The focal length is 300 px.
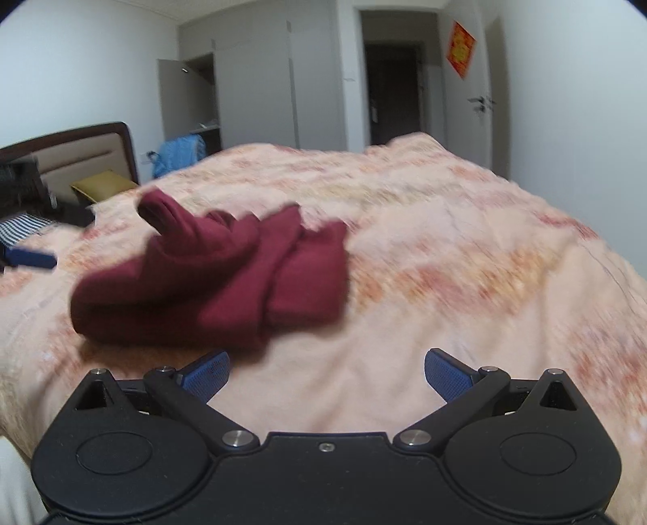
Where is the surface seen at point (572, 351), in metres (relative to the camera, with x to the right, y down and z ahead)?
(0.184, 0.055, 0.167)

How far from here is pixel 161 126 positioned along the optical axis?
95.41 inches

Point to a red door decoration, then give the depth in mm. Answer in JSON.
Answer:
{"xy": [461, 47], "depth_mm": 1763}

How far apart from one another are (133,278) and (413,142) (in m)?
1.256

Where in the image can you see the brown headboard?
[81, 150]

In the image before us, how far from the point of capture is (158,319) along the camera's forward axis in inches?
8.30

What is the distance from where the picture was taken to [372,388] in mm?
185

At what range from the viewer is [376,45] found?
10.626 feet

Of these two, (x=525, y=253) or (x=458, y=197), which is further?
(x=458, y=197)

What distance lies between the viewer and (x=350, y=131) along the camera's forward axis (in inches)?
105.39

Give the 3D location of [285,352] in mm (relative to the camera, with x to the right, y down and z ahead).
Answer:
(-31, 53, 213)

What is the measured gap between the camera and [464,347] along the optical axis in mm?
197

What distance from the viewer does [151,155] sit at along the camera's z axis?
237.2 cm

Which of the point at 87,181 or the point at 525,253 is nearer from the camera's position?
the point at 525,253

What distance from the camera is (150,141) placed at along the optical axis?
2.330m

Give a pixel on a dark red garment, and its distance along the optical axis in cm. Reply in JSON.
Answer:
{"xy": [227, 279], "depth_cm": 23.9}

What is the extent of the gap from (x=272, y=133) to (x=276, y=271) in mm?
2918

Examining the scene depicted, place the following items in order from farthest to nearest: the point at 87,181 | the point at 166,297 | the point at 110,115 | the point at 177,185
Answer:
the point at 110,115 > the point at 87,181 > the point at 177,185 > the point at 166,297

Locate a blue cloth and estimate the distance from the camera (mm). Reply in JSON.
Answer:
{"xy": [178, 156], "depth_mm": 2435}

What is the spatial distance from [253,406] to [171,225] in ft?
0.437
